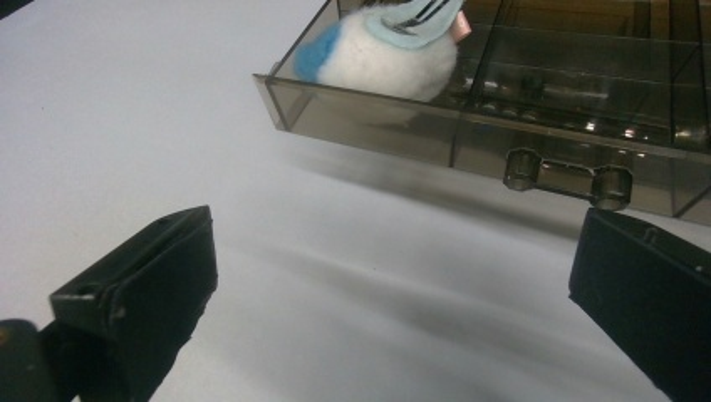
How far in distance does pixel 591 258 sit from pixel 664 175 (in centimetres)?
4.5

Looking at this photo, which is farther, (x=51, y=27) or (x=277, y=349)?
(x=51, y=27)

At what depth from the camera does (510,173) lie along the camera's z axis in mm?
114

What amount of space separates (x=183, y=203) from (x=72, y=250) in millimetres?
70

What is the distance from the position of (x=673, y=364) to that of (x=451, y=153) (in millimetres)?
83

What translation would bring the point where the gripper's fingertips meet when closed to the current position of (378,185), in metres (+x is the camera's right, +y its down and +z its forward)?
(0.005, -0.016, 0.109)

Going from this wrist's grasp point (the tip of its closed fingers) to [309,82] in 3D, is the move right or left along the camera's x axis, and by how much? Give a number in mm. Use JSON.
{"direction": "left", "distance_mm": 25}

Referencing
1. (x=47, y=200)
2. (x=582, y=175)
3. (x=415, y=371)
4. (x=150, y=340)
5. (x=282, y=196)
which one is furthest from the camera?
(x=47, y=200)

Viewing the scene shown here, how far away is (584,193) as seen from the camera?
110mm

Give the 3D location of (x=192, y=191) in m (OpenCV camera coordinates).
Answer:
(-0.106, -0.006, 0.237)

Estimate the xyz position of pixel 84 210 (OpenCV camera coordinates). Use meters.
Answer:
(-0.179, 0.006, 0.239)

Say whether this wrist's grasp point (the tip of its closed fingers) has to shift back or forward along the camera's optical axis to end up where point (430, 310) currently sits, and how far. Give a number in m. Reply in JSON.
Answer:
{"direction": "forward", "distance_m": 0.061}

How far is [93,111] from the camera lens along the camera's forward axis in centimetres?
30.5

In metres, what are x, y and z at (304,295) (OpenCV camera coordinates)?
(-0.026, 0.049, 0.186)

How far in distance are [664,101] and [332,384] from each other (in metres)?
0.191

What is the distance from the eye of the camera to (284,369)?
0.543 feet

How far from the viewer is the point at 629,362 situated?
0.151 meters

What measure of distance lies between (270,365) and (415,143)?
4.70 inches

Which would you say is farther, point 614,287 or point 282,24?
point 282,24

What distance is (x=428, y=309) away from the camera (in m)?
0.174

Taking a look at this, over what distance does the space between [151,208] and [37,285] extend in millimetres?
73

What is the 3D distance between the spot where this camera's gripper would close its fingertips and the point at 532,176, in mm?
48

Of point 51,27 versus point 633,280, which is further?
point 51,27

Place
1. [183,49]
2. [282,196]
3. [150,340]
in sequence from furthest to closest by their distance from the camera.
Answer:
1. [183,49]
2. [282,196]
3. [150,340]

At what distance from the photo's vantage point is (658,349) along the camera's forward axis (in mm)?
68

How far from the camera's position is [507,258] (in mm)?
184

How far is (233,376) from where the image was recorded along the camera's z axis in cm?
16.7
